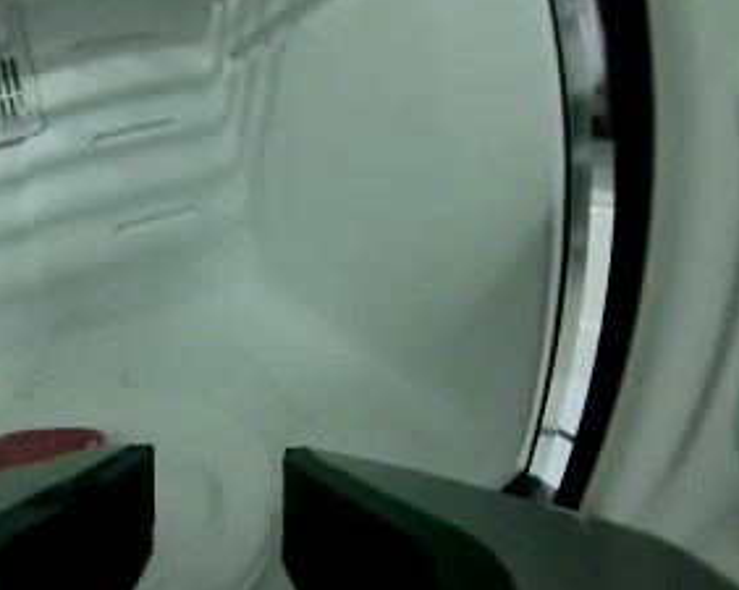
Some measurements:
what's the gap in depth from pixel (x=488, y=410) to pixel (x=116, y=295) -> about 79 mm
Check whether the distance from the camera to pixel (x=357, y=48) is below 200 mm. Reply YES or NO. -> YES
Which is farther from the spot the photo was taken from, pixel (x=433, y=218) or pixel (x=140, y=289)? -> pixel (x=140, y=289)
What distance is pixel (x=410, y=137) from the camera at? -> about 129 mm
Give me the range from the camera to pixel (x=514, y=284). -> about 119 mm
How far is pixel (x=488, y=410) located from pixel (x=116, y=295)? -> about 220 mm
